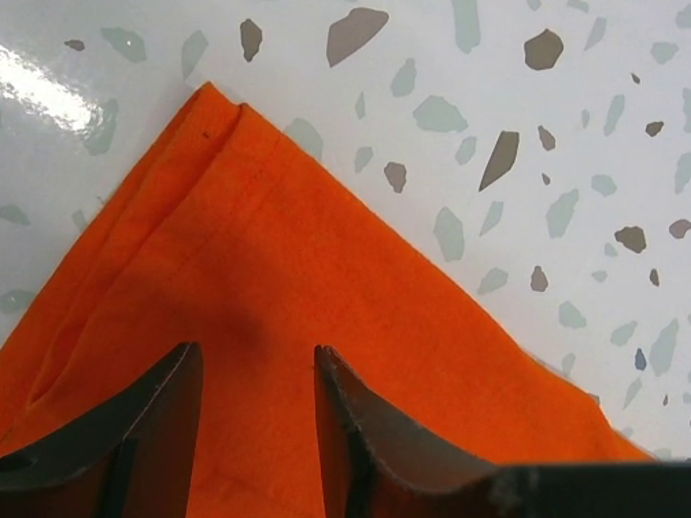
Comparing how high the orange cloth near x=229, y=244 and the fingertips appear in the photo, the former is higher.
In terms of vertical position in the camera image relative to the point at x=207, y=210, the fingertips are further down.
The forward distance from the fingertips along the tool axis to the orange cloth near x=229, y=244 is 3.3 cm.
